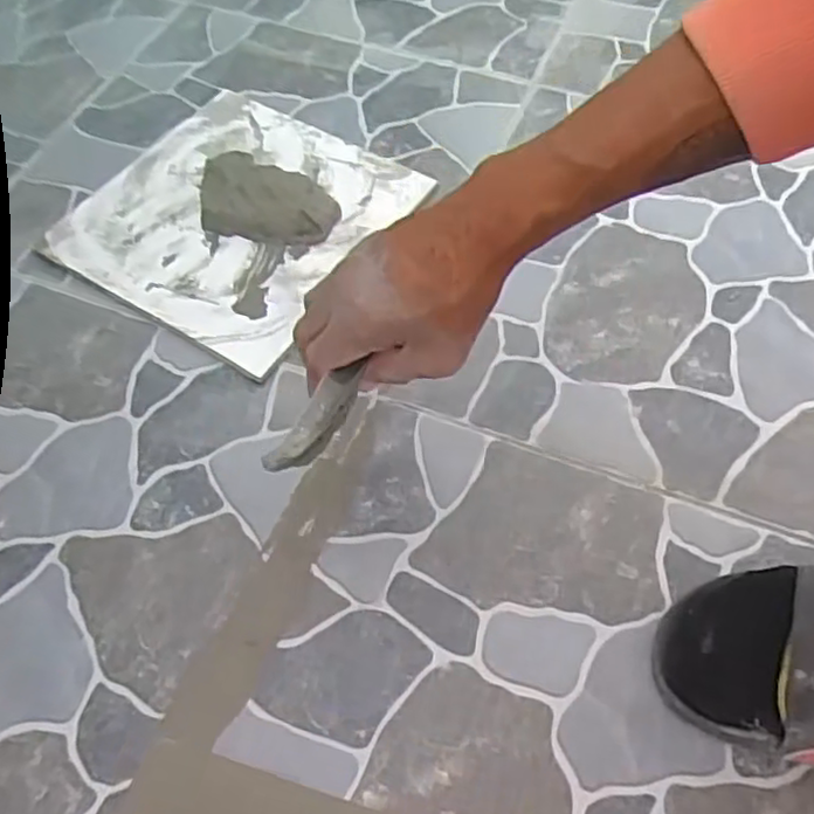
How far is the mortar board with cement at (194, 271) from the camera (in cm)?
65.3
